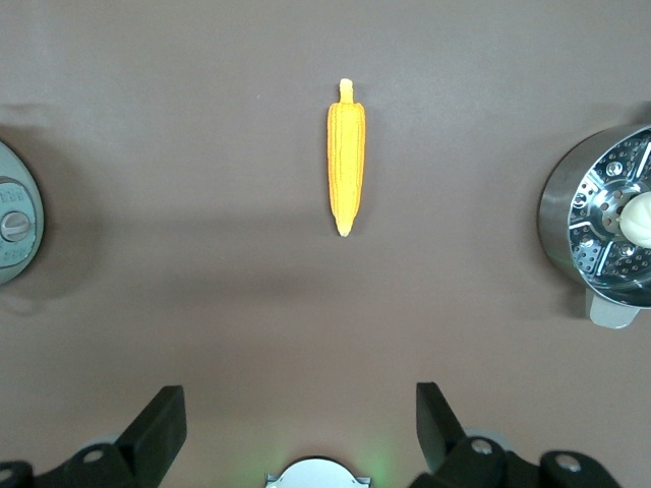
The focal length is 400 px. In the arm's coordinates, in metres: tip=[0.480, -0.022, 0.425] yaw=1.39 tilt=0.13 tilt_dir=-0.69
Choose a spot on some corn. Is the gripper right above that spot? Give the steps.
Corn: at (347, 117)
Spot straight below the gripper: (335, 221)
Offset right in the image: about 0.018 m
Offset up in the image: about 0.141 m
Image right, in the arm's axes = (cos(yaw), sin(yaw)) = (cos(1.39), sin(1.39)) = (0.180, 0.984)
Image up, in the arm's axes = (-sin(yaw), cos(yaw)) = (-0.984, 0.180)
Move = offset right * image right + offset up * image up = 0.018 * (0.180, 0.984) + 0.141 * (-0.984, 0.180) = (-0.136, 0.043) m
Goal = tip + move = (0.480, -0.022) + (-0.136, 0.043) = (0.344, 0.021) m
Distance to move = sqrt((-0.136)^2 + 0.043^2) = 0.143 m
Lined up (within 0.02 m)? 0.143 >= 0.02, so no
